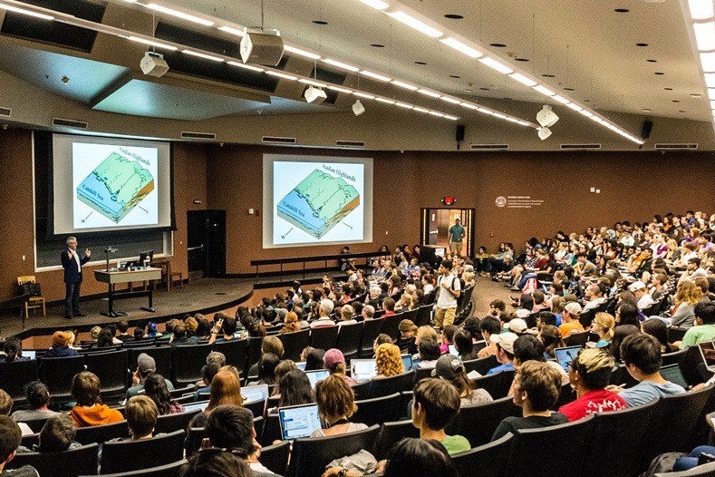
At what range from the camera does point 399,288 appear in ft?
47.3

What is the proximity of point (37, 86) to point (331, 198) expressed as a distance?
35.9 feet

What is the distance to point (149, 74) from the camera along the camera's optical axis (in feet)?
42.7

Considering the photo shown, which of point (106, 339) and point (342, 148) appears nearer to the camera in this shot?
point (106, 339)

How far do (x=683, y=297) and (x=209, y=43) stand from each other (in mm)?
9526

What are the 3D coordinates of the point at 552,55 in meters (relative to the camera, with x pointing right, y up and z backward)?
(3.21, 3.03, -12.53)

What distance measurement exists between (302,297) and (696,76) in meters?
8.23

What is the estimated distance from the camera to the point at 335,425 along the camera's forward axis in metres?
4.10

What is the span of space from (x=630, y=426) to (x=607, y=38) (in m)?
8.09

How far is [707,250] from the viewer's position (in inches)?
585

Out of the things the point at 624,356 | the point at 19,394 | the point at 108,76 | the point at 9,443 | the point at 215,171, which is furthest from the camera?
the point at 215,171

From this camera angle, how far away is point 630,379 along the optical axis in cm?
518

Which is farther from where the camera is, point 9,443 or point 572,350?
point 572,350

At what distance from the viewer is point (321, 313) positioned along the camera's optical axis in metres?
10.8

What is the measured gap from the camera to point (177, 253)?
61.1 feet

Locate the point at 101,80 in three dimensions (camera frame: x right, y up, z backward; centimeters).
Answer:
(-473, 292, -1324)

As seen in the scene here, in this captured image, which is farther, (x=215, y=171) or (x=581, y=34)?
(x=215, y=171)

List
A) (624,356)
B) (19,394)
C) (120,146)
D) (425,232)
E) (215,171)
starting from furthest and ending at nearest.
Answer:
(425,232), (215,171), (120,146), (19,394), (624,356)

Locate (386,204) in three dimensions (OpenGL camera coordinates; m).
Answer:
(0.90, 1.11, -24.23)

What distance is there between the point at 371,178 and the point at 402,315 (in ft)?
43.0

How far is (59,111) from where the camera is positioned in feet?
45.2

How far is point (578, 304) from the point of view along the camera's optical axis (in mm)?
10016

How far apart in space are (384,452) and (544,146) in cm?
2123
